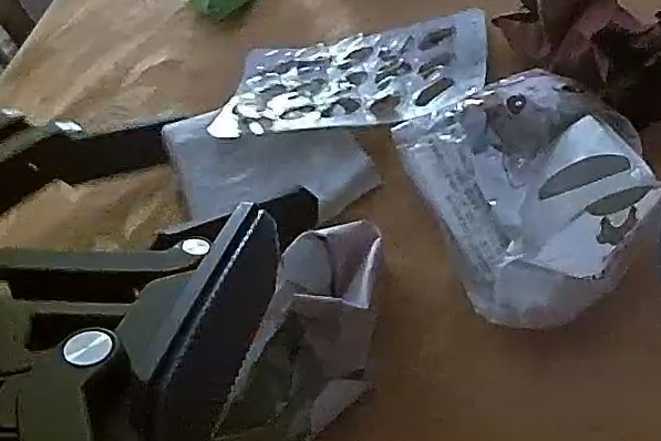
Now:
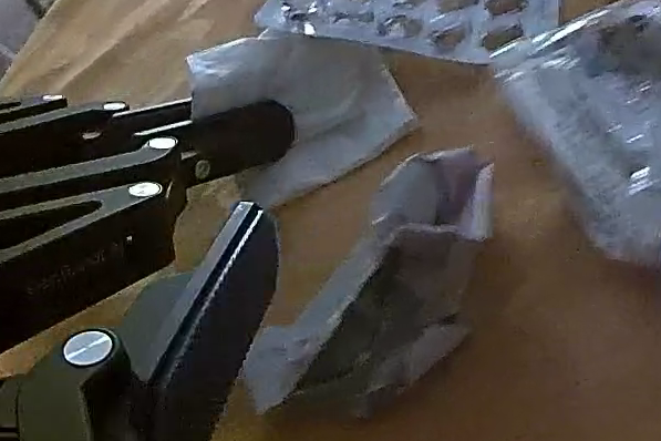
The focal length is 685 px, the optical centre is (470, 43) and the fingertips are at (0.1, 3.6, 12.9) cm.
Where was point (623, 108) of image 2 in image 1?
[504, 183]
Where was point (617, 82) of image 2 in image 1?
[499, 158]
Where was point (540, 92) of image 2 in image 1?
[435, 164]
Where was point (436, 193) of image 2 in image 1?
[328, 266]
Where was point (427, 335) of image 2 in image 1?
[328, 390]
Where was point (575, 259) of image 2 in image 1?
[466, 320]
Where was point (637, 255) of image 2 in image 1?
[515, 319]
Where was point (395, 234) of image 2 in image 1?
[291, 301]
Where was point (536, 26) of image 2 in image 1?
[462, 79]
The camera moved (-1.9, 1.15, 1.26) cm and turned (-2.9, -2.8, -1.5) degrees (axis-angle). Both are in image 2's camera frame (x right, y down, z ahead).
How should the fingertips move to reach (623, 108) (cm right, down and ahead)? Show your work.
In image 1: (504, 183)
Lens distortion: small
With the camera's turn undone = (504, 183) rotated by (2.9, 2.8, 1.5) degrees = (534, 149)
Parallax in x = 534 - 623 = -89 px
Pixels from centre = 534 - 470 = 64 px
Depth = (focal length · move right - pixels from centre · move ahead) / parallax = (685 · (-1.9) - 64 · 1.26) / (-89) = (-1301.5 - 80.64) / (-89) = -1382.14 / (-89) = 15.5 cm
Right of the camera = (x - centre x) · depth / focal length = (623 - 470) · 15.5 / 685 = 3.5 cm
Down from the camera = (y - centre y) · depth / focal length = (108 - 43) · 15.5 / 685 = 1.5 cm
From the fingertips = (right, down, depth) - fingertips = (3.5, 1.5, 15.5) - (0.1, 3.6, 12.9) = (3.4, -2.1, 2.6) cm
Between the fingers? no
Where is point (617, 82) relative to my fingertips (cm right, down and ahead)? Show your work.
In image 1: (499, 158)
Lens distortion: small
With the camera's turn undone = (499, 158) rotated by (2.9, 2.8, 1.5) degrees = (530, 124)
Parallax in x = 530 - 617 = -87 px
Pixels from centre = 530 - 470 = 60 px
Depth = (focal length · move right - pixels from centre · move ahead) / parallax = (685 · (-1.9) - 60 · 1.26) / (-87) = (-1301.5 - 75.6) / (-87) = -1377.1 / (-87) = 15.8 cm
Right of the camera = (x - centre x) · depth / focal length = (617 - 470) · 15.8 / 685 = 3.4 cm
Down from the camera = (y - centre y) · depth / focal length = (82 - 43) · 15.8 / 685 = 0.9 cm
From the fingertips = (right, down, depth) - fingertips = (3.4, 0.9, 15.8) - (0.1, 3.6, 12.9) = (3.3, -2.7, 2.9) cm
Between the fingers? no
